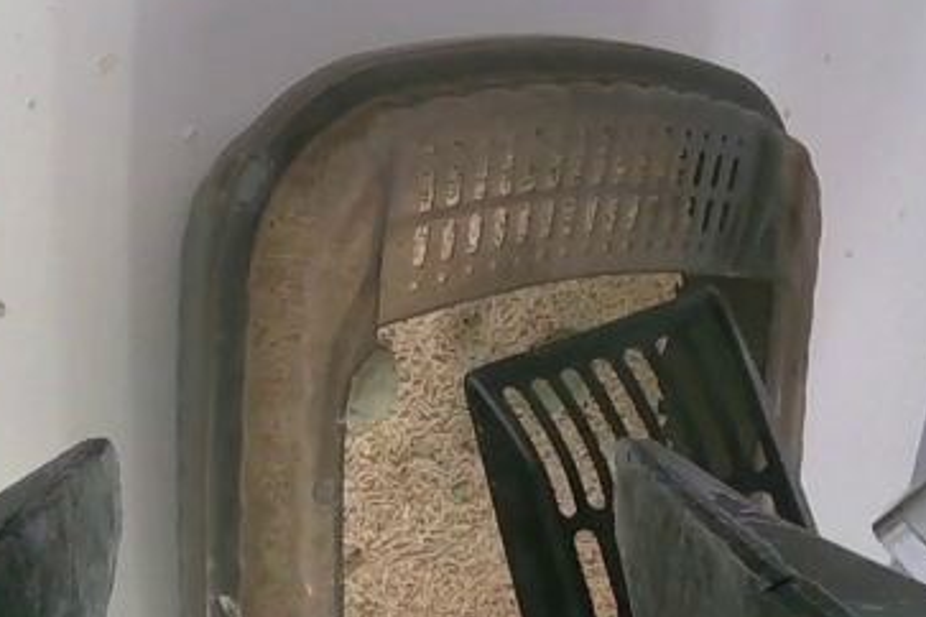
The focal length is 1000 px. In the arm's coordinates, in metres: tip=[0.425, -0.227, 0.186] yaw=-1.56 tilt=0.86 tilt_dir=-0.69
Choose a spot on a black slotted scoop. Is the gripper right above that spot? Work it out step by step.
Black slotted scoop: at (664, 376)
Going straight down, the gripper lands at: (14, 290)
Offset right in the picture: about 0.181 m
Offset up in the picture: about -0.039 m
Picture right, in the arm's axes = (cos(yaw), sin(yaw)) = (cos(-1.56), sin(-1.56)) = (0.011, -1.000)
Picture up, in the arm's axes = (-sin(yaw), cos(yaw)) = (1.000, 0.011)
Move = offset right * picture right + offset up * picture up = 0.181 * (0.011, -1.000) + (-0.039) * (1.000, 0.011) = (-0.037, -0.181) m
Goal = tip + move = (0.425, -0.227) + (-0.037, -0.181) = (0.388, -0.408) m
Length of the move = sqrt((-0.037)^2 + (-0.181)^2) = 0.185 m
Lined up (within 0.02 m)? 0.185 >= 0.02, so no
